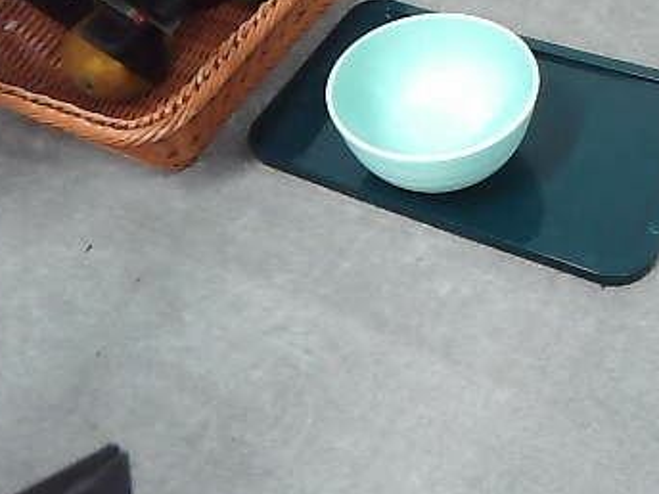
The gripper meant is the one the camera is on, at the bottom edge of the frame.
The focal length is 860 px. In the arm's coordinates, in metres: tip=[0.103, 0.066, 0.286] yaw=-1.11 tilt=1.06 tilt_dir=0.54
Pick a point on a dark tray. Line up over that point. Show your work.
Dark tray: pixel (587, 200)
Spot straight below the gripper: below the picture
Gap right in the picture ≈ 0.045 m
Gap up in the picture ≈ 0.286 m
Picture right, in the arm's axes = (cos(yaw), sin(yaw)) = (cos(-1.11), sin(-1.11)) = (0.445, -0.896)
Picture up, in the arm's axes = (-sin(yaw), cos(yaw)) = (0.896, 0.445)
Move = gap right · picture right + gap up · picture up = 0.045 · (0.445, -0.896) + 0.286 · (0.896, 0.445) = (0.276, 0.087) m
Target = tip + move = (0.103, 0.066) + (0.276, 0.087) = (0.379, 0.153) m
Length of the move = √(0.276² + 0.087²) = 0.289 m
Lined up before moving (within 0.02 m)? 0.289 ≥ 0.02, so no
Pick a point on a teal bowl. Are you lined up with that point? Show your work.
Teal bowl: pixel (433, 92)
Spot straight below the gripper: below the picture
Gap right in the picture ≈ -0.041 m
Gap up in the picture ≈ 0.363 m
Picture right, in the arm's axes = (cos(yaw), sin(yaw)) = (cos(-1.11), sin(-1.11)) = (0.445, -0.896)
Picture up, in the arm's axes = (-sin(yaw), cos(yaw)) = (0.896, 0.445)
Move = gap right · picture right + gap up · picture up = -0.041 · (0.445, -0.896) + 0.363 · (0.896, 0.445) = (0.307, 0.198) m
Target = tip + move = (0.103, 0.066) + (0.307, 0.198) = (0.410, 0.264) m
Length of the move = √(0.307² + 0.198²) = 0.365 m
Lined up (within 0.02 m)? 0.365 ≥ 0.02, so no
